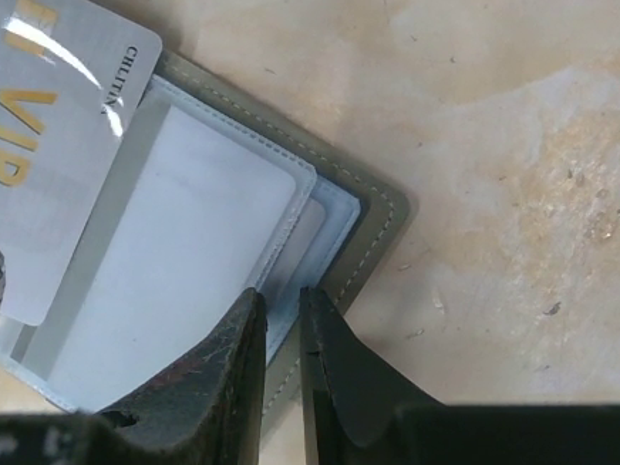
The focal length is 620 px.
Quick one: depth of the point at (144,408)?
[1] 7.8 cm
[2] 11.7 cm
[1]
Quick one: depth of the point at (53,101)?
[1] 30.7 cm
[2] 6.6 cm
[3] 14.2 cm
[4] 3.0 cm
[3]
Quick one: depth of the point at (191,2)?
[1] 27.2 cm
[2] 14.4 cm
[2]
Quick one: depth of the point at (150,407)?
[1] 16.0 cm
[2] 7.9 cm
[2]
Quick one: depth of the point at (272,407)?
[1] 4.8 cm
[2] 16.7 cm
[3] 31.1 cm
[4] 9.0 cm
[2]
Quick one: depth of the point at (144,159)?
[1] 22.2 cm
[2] 6.9 cm
[3] 10.2 cm
[4] 15.0 cm
[4]
How much distance separates the camera from the point at (154,128)?
[1] 6.3 cm
[2] 9.7 cm
[3] 4.1 cm
[4] 14.8 cm
[4]
